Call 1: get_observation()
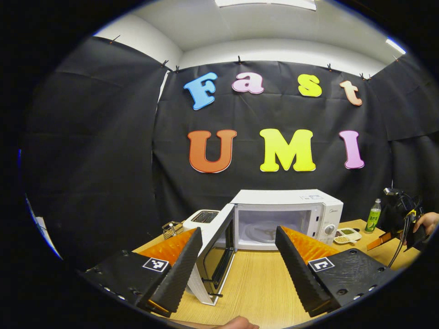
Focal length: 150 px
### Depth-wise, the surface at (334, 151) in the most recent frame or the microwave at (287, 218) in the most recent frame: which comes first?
Going with the microwave at (287, 218) in the most recent frame.

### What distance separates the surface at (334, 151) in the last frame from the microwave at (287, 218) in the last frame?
roughly 22.2 in

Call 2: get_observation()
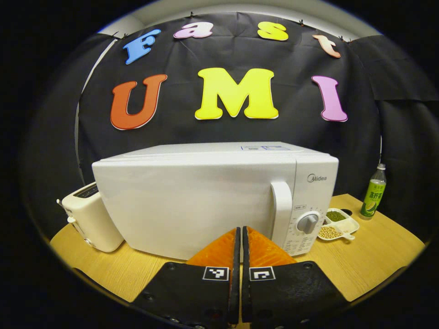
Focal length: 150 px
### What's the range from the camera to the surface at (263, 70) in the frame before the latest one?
Approximately 34.0 in.

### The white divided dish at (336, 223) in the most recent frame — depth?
I'd estimate 10.9 in.

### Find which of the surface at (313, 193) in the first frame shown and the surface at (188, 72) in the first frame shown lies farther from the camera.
The farther one is the surface at (188, 72) in the first frame shown.

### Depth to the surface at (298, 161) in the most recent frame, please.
It's about 6.3 in away.

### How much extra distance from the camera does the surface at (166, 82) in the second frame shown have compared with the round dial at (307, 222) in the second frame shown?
About 14.3 in further away.

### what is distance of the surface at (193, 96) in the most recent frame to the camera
Around 21.8 in.

